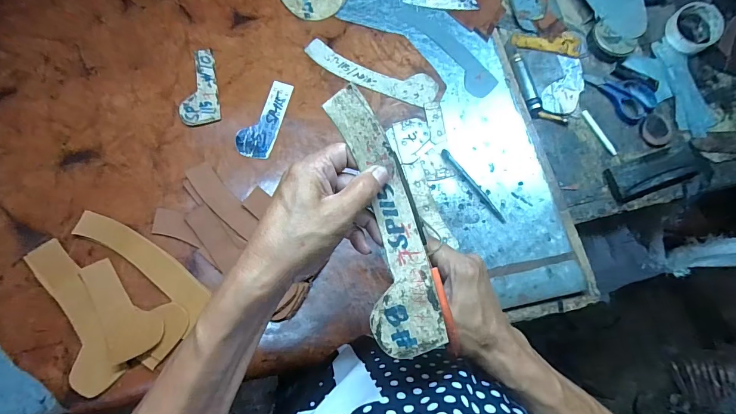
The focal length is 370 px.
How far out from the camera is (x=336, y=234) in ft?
0.851

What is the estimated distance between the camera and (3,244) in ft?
1.495

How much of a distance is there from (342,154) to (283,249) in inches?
3.49

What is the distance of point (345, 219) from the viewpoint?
10.27 inches

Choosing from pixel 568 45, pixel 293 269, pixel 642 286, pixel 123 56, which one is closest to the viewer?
pixel 293 269

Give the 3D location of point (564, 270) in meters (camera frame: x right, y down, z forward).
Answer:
(0.264, 0.085, 0.499)

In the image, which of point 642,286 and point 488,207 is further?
point 642,286

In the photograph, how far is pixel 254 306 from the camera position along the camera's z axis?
0.247 meters

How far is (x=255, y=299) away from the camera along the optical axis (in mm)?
242

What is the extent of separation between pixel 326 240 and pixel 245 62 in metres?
0.408

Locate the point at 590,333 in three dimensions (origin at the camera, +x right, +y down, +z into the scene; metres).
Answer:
(0.828, 0.469, 1.381)

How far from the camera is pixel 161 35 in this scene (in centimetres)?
55.9

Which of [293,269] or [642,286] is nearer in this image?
[293,269]

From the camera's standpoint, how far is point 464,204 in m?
0.525

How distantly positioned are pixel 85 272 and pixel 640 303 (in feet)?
5.323

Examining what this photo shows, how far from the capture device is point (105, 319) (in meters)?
0.442

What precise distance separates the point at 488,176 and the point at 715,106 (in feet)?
1.587

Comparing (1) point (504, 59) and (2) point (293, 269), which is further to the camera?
(1) point (504, 59)

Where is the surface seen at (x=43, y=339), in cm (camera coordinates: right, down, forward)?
(-37.6, 15.4, 43.1)

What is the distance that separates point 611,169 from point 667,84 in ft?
0.695

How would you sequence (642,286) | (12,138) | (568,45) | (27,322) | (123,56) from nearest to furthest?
(27,322)
(12,138)
(123,56)
(568,45)
(642,286)

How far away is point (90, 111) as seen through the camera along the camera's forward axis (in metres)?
0.514

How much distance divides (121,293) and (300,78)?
37.3 centimetres
